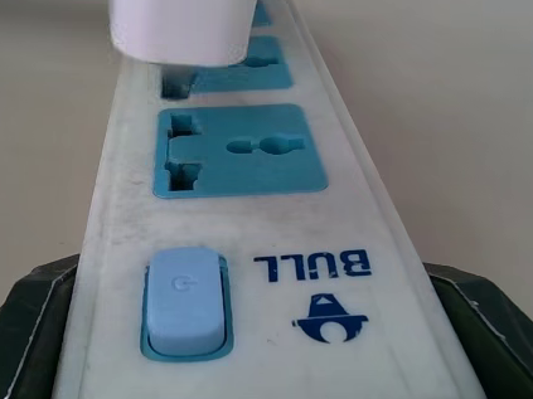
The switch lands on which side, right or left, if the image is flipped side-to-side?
Right

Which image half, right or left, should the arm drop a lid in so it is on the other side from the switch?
Right

